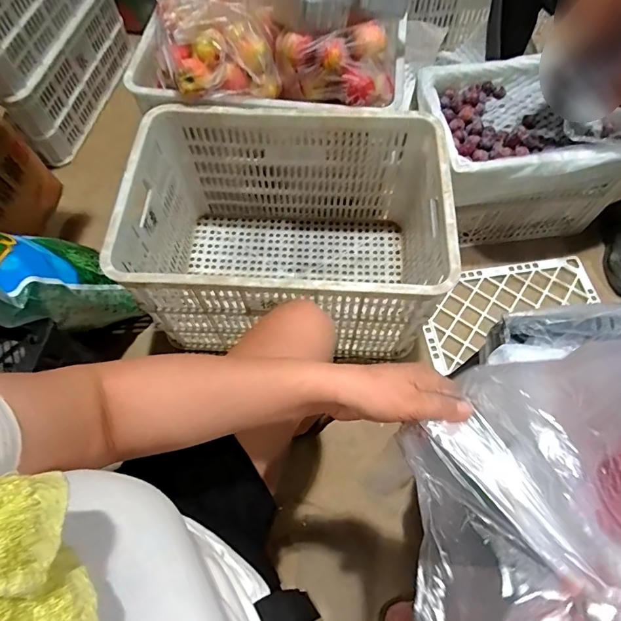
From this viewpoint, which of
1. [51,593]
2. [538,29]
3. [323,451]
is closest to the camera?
[51,593]

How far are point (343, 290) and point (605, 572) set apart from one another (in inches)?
18.67

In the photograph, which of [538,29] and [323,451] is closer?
[323,451]

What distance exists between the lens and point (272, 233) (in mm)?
1146

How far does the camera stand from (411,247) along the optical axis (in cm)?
104.2

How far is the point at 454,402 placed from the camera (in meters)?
0.370

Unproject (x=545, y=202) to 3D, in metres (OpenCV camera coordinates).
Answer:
(0.573, -0.264, 1.018)

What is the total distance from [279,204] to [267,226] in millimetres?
76

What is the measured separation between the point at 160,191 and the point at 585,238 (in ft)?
3.622

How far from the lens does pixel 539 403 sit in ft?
1.085

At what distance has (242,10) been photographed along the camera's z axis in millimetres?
836

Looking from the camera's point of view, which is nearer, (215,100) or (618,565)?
(618,565)

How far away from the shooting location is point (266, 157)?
0.970 meters

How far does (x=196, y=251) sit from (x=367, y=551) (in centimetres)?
82.4

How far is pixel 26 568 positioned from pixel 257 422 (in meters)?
0.225

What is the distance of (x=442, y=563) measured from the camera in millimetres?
355

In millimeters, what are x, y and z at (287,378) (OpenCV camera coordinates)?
(-20, 59, 364)

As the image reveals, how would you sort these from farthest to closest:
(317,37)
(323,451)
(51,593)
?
(323,451), (317,37), (51,593)

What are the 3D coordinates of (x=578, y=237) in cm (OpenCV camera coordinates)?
(73.3, -20.0, 114.1)

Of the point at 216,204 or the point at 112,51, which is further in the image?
the point at 112,51

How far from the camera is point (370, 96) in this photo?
2.816ft

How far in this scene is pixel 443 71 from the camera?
947mm
